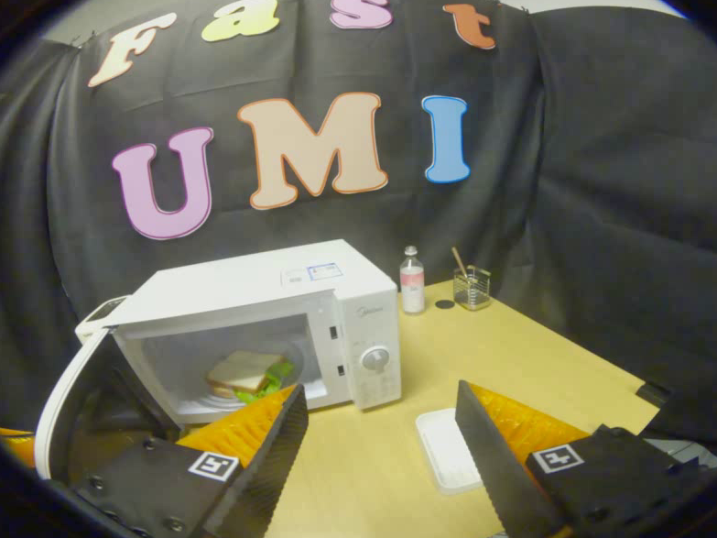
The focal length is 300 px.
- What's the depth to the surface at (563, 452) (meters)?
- 0.056 meters, roughly.
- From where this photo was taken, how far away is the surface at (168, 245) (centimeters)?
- Estimated at 65.4 centimeters.
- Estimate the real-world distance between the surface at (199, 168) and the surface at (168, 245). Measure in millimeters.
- It's about 238 millimeters.
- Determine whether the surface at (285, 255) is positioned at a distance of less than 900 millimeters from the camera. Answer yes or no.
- yes
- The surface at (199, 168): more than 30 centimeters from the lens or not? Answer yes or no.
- yes
